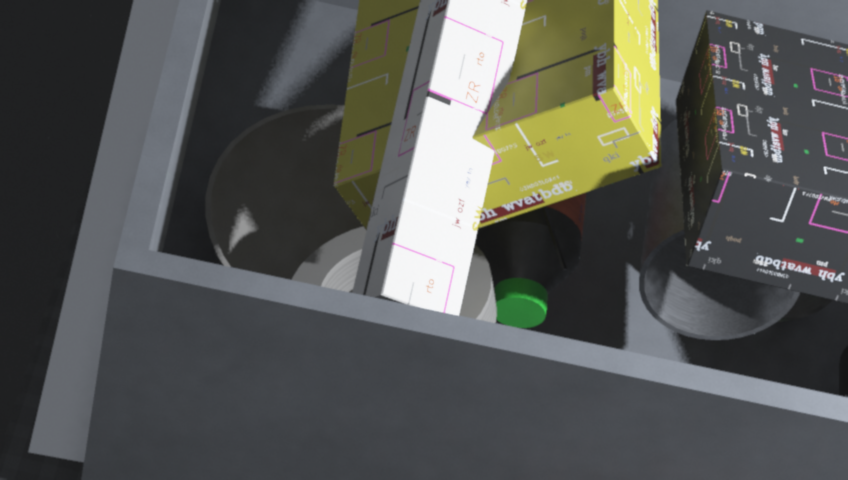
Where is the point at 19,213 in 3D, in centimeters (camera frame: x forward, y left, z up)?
(214.5, 39.7, 2.6)

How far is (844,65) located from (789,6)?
0.526 feet

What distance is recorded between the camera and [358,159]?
114.3 centimetres

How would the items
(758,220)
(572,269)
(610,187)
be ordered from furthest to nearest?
(610,187), (572,269), (758,220)

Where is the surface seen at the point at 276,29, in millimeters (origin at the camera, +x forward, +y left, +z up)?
(1383, 93, 133)

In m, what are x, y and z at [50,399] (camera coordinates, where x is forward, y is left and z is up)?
(1.200, 0.205, -0.088)

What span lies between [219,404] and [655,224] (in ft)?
0.900

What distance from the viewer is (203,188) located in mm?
1300

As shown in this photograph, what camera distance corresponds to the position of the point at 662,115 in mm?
1406

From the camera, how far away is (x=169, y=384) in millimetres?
1066

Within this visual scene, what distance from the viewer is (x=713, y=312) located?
1.236m

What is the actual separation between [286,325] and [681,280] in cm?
31.3

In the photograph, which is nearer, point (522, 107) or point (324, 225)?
point (522, 107)

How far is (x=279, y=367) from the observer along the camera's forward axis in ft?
3.422

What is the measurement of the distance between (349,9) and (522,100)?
32.1cm

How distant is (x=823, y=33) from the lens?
1.375m

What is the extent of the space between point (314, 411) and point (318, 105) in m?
0.278

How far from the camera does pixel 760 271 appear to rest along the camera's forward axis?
1108 mm

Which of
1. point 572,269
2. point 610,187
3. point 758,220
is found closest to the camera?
point 758,220

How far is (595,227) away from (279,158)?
201 mm

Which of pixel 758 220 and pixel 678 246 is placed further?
pixel 678 246

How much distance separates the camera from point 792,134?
1.125 meters

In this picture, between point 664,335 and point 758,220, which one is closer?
point 758,220
